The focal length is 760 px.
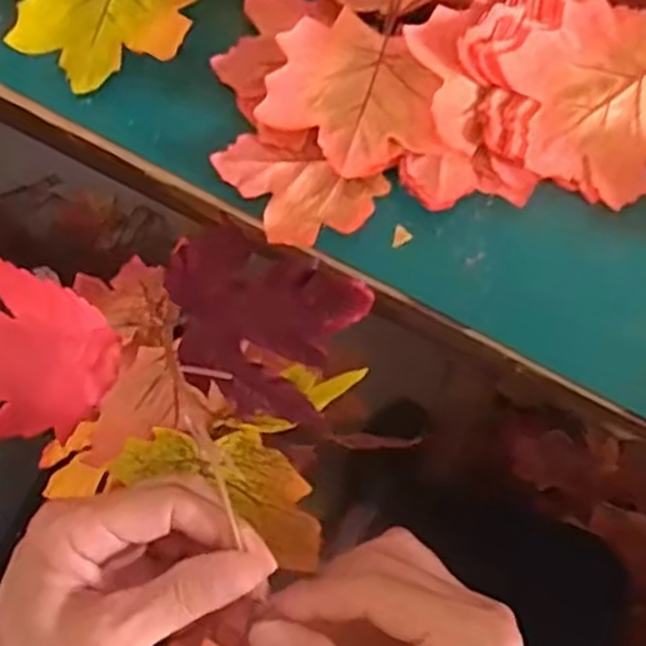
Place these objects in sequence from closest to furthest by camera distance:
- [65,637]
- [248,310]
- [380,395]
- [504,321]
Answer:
[65,637]
[248,310]
[504,321]
[380,395]

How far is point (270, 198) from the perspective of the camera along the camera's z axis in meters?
0.37

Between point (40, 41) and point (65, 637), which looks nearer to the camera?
point (65, 637)

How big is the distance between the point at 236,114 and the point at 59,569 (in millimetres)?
227

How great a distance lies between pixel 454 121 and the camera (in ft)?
1.19

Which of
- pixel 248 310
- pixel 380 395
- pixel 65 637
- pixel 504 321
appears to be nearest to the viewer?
pixel 65 637

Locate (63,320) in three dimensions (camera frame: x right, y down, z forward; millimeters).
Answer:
(-113, -1, 324)

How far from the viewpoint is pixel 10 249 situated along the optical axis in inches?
42.57

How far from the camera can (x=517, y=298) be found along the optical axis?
0.37 meters

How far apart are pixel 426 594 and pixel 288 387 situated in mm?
94

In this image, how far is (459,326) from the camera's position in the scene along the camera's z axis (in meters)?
0.36

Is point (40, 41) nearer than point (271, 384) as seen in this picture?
No

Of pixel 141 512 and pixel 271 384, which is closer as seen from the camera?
pixel 141 512

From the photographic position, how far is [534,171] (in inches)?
14.59

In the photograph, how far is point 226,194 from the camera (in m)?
0.37

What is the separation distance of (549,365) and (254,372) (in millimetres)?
144

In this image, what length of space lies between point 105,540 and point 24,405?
8.5 cm

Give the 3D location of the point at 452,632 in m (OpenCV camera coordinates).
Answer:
(0.045, 0.110, 0.274)

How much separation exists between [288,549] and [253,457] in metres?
0.05

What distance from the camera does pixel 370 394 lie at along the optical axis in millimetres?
1021

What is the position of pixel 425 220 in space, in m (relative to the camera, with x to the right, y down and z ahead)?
(0.049, -0.050, 0.375)

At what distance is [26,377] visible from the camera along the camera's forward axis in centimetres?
32.9

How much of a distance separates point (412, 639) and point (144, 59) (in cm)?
28.6
